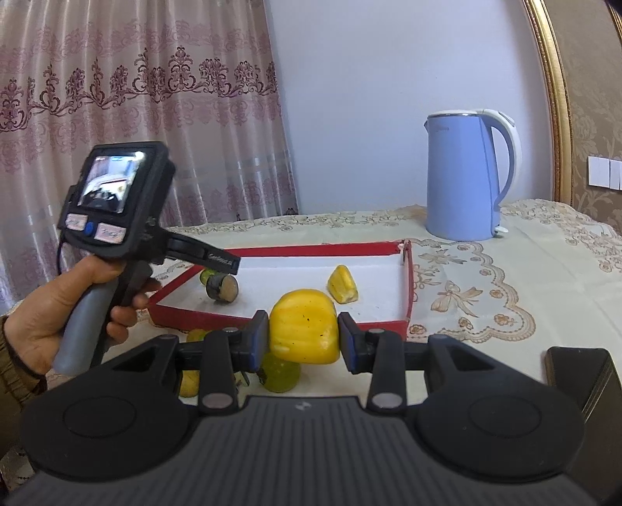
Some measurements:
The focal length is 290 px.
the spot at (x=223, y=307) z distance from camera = 36.3 cm.
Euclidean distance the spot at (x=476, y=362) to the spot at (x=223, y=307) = 33.6 cm.
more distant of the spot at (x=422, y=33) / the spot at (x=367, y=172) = The spot at (x=367, y=172).
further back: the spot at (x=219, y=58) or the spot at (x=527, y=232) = The spot at (x=219, y=58).
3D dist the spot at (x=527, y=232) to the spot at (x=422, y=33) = 91.1 cm.
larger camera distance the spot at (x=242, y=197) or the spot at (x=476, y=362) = The spot at (x=242, y=197).
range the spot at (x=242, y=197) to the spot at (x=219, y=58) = 71.2 cm.
